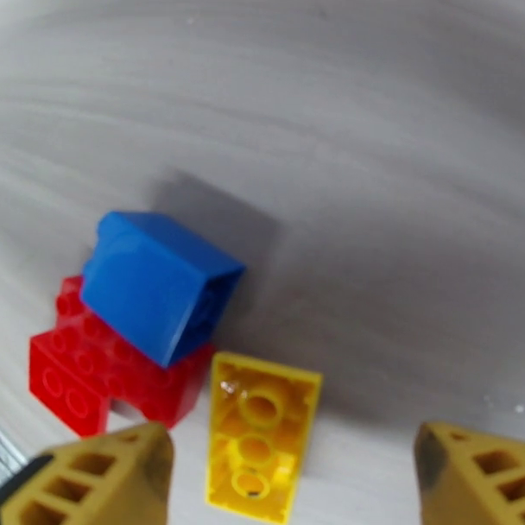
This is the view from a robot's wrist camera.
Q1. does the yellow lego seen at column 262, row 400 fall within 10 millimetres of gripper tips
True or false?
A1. False.

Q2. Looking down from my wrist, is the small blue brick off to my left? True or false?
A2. True.

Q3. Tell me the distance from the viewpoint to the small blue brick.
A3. 92 millimetres.

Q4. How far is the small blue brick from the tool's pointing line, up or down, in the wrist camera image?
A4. 38 millimetres up.

